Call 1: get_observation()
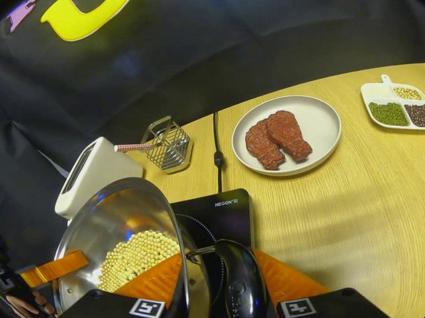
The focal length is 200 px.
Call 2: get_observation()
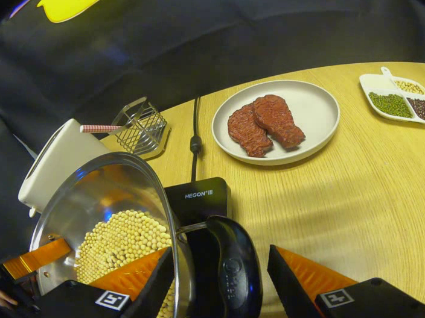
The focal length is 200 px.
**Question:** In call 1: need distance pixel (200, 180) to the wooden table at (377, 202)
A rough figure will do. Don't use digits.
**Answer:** Three hundred twenty-one millimetres

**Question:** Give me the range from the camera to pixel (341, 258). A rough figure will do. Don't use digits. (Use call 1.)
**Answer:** One hundred sixty-nine millimetres

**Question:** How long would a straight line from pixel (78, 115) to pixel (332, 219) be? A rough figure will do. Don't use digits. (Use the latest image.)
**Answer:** Seven hundred twenty-seven millimetres

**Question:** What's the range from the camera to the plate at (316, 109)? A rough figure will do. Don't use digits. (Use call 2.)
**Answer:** Two hundred seventy-nine millimetres

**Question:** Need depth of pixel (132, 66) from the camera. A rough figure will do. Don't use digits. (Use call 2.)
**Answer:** Four hundred seventeen millimetres

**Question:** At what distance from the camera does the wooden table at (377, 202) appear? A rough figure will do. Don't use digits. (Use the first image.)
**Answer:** One hundred eighty-five millimetres

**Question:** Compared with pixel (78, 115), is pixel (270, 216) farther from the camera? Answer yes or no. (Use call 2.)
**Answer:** No

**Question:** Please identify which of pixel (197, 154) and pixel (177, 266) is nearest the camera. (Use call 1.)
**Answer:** Pixel (177, 266)

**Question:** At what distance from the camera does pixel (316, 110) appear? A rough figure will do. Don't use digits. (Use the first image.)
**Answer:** Three hundred thirty-six millimetres

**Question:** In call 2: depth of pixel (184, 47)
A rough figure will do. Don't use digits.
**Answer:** Three hundred eighty-eight millimetres

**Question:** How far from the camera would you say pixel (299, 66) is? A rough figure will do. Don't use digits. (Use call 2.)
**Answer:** Four hundred millimetres

